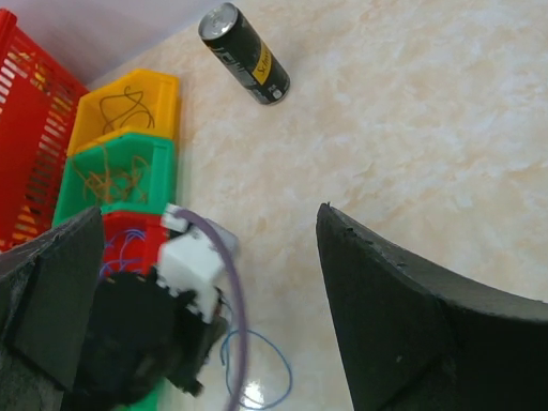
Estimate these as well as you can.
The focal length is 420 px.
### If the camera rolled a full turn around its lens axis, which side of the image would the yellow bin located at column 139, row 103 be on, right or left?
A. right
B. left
B

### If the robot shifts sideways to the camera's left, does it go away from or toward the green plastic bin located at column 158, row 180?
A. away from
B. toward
B

